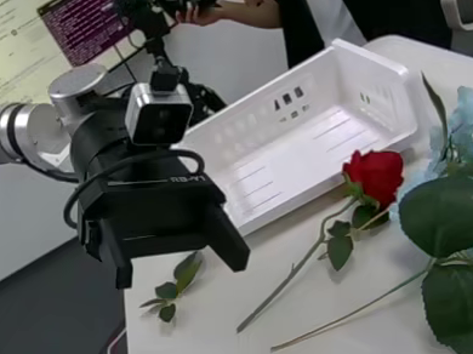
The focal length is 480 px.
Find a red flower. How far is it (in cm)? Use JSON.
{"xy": [382, 178], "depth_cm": 62.4}
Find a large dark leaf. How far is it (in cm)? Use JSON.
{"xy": [444, 216], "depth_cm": 49.4}
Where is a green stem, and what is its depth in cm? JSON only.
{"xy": [292, 273], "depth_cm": 65.2}
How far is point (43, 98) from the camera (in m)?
1.98
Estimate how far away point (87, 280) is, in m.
2.42
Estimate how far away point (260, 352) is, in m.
0.58
